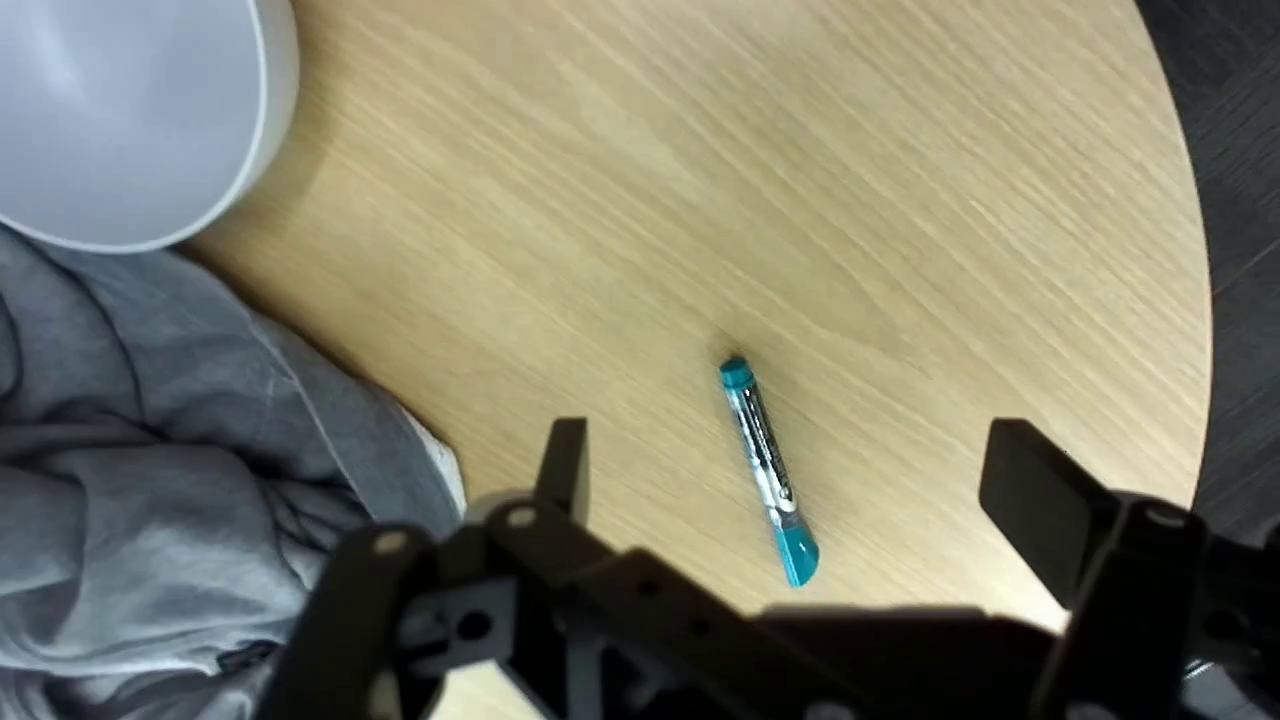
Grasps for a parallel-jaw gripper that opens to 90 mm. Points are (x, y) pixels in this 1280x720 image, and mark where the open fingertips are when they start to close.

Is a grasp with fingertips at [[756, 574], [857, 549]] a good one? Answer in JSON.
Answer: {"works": false, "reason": "off_balance"}

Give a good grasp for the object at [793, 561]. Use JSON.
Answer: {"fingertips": [[735, 483], [806, 465]]}

